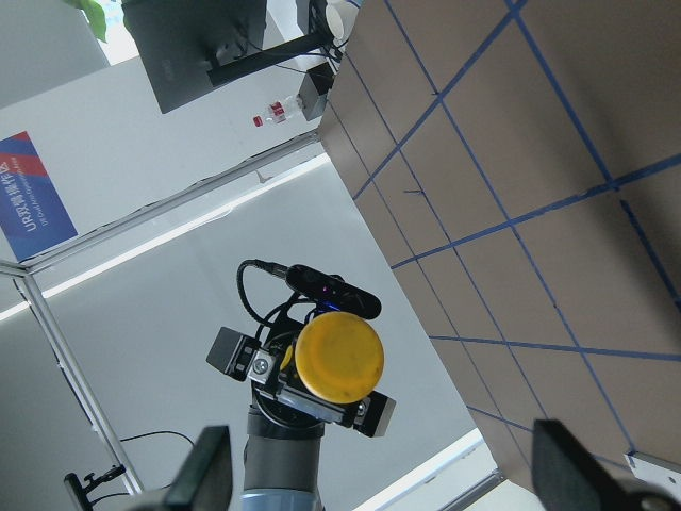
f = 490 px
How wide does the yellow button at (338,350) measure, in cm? 3.8 cm or so.
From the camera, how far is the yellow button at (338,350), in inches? 8.4 in from the camera.
